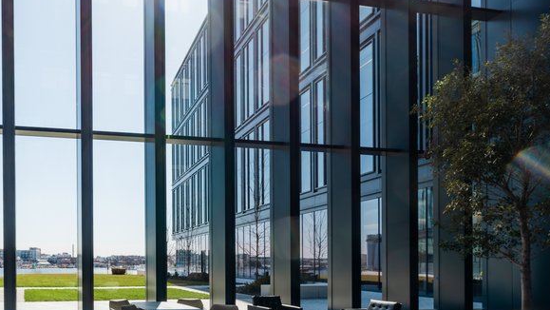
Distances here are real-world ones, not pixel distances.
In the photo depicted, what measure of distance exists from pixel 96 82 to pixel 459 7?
857 cm

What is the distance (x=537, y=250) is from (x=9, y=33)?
12.1 metres

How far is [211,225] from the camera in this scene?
45.4 feet

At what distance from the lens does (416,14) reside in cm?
1524

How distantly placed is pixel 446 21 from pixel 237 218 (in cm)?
695

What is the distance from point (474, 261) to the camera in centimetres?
1620

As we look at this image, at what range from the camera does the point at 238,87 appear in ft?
51.3

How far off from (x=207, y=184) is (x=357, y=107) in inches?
145

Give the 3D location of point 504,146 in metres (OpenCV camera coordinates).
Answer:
(3.98, -0.14, 11.51)

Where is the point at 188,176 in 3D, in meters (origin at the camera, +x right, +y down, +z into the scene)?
(-1.87, 0.46, 13.95)

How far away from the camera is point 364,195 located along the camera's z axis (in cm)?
1629

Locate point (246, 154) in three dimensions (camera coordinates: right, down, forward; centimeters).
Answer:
(-69, -1, 1570)

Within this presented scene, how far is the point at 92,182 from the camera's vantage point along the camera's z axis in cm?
1260

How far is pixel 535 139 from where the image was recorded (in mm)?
11523

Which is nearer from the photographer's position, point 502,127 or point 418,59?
point 502,127

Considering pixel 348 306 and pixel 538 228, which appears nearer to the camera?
pixel 538 228

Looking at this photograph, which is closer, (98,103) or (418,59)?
(98,103)

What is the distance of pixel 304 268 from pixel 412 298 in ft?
8.46

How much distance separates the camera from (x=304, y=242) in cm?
1539

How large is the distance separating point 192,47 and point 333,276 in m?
5.98

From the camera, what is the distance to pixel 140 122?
524 inches
